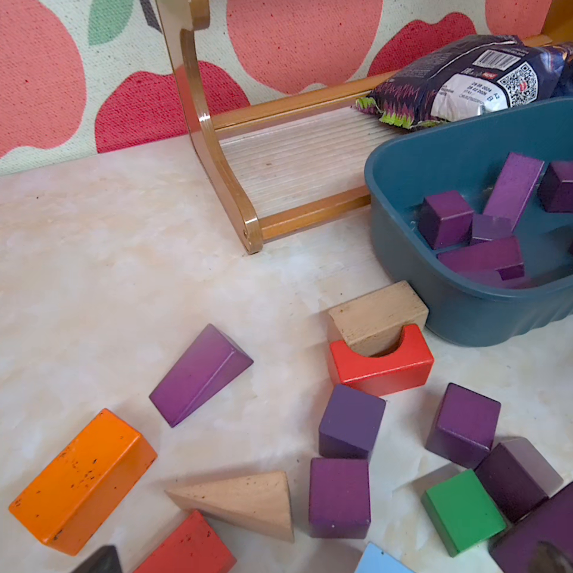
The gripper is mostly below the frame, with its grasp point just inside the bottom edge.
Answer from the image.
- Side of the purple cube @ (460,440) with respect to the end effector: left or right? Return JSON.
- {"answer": "right"}
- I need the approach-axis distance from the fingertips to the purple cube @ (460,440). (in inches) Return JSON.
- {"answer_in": 4.0}
